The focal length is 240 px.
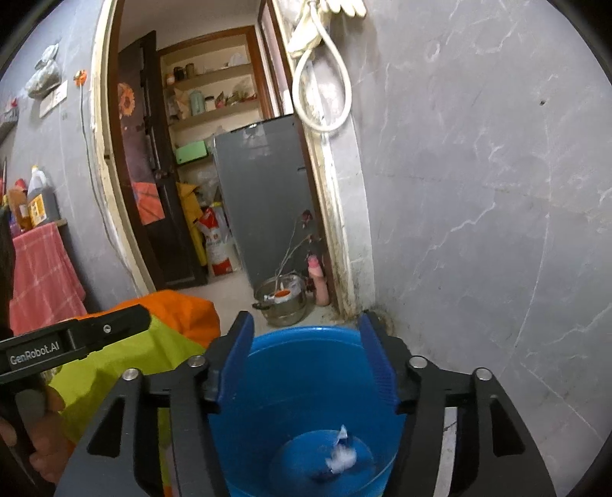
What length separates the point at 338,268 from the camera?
2.772 ft

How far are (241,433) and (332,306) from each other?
2.565ft

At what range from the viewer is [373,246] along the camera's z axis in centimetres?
81.1

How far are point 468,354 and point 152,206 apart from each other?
1.698 metres

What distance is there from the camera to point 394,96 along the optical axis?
1.412 ft

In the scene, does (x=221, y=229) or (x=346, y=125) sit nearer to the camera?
(x=346, y=125)

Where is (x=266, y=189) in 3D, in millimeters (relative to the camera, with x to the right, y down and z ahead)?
(-173, -302, 1038)

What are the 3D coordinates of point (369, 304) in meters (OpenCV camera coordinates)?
(0.265, 0.202, 0.913)

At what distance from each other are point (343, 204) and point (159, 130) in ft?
4.386

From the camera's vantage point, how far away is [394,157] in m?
0.535

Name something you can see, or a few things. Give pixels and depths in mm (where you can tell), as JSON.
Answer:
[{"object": "pink bottle", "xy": [319, 283], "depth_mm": 1010}, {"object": "white looped cord", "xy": [325, 88]}, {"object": "metal pot", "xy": [283, 298], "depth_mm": 944}]

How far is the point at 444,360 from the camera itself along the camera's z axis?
0.523 m

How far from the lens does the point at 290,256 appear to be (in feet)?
3.652

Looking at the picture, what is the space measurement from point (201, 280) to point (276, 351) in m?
1.365

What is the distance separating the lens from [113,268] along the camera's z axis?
2.002ft

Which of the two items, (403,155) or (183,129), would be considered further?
(183,129)

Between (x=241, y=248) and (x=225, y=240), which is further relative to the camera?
(x=225, y=240)

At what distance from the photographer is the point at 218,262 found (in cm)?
157.9
